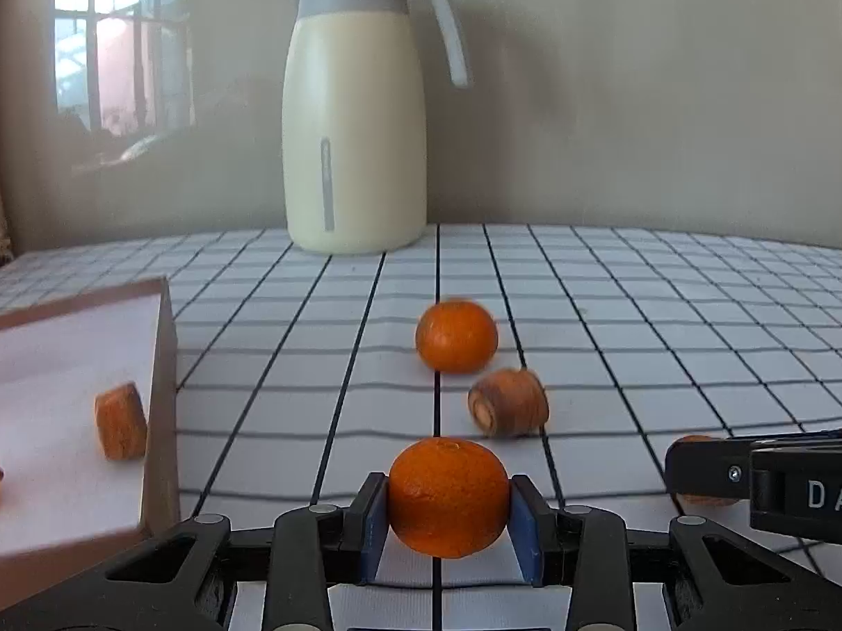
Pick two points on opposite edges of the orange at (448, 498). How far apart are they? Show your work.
Actual size ≈ 3.3 cm
Edges: (445, 558), (452, 439)
Size in the image = √((452 − 445)² + (558 − 439)²) = 119 px
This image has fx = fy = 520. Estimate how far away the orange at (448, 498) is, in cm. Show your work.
Depth = focal length × actual size ÷ size in the image = 520 × 3.3 ÷ 119 = 14.4 cm
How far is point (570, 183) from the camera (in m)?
0.545
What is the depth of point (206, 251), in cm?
46.9
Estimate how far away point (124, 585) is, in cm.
6.4
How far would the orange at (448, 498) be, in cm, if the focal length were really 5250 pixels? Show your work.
Depth = focal length × actual size ÷ size in the image = 5250 × 3.3 ÷ 119 = 145.6 cm
